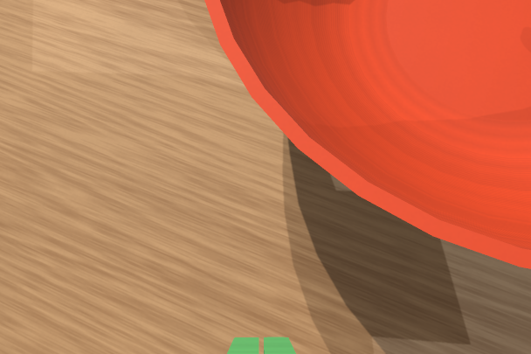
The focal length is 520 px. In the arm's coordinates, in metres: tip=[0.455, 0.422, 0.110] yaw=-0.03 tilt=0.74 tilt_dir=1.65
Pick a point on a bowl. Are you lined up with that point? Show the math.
Bowl: pixel (392, 67)
Where the gripper would land, going straight down: (270, 345)
Error right in the picture ~ 0.036 m
Error up in the picture ~ 0.072 m
Picture right, in the arm's axes = (cos(yaw), sin(yaw)) = (cos(-0.03), sin(-0.03)) = (1.000, -0.030)
Picture up, in the arm's axes = (-sin(yaw), cos(yaw)) = (0.030, 1.000)
Move = error right * picture right + error up * picture up = 0.036 * (1.000, -0.030) + 0.072 * (0.030, 1.000) = (0.038, 0.071) m
Target = tip + move = (0.455, 0.422) + (0.038, 0.071) = (0.493, 0.493) m
Length of the move = sqrt(0.038**2 + 0.071**2) = 0.081 m
Lined up (within 0.02 m)? 0.081 >= 0.02, so no
